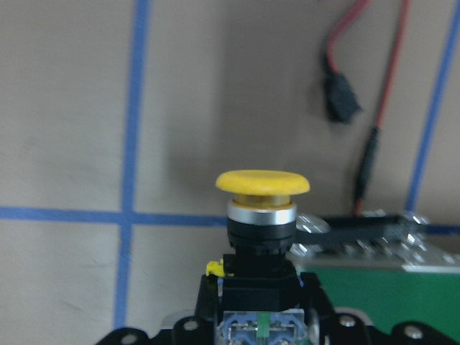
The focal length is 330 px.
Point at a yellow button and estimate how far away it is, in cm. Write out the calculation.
Location: (246, 182)
Opposite edges: (216, 181), (309, 184)
Size in the image = sqrt((309 - 216)^2 + (184 - 181)^2) = 93 px
Real size: about 3.9 cm
Depth = focal length * real size / size in the image = 330 * 3.9 / 93 = 13.8 cm
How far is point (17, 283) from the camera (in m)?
0.253
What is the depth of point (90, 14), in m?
0.222
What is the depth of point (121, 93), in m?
0.236
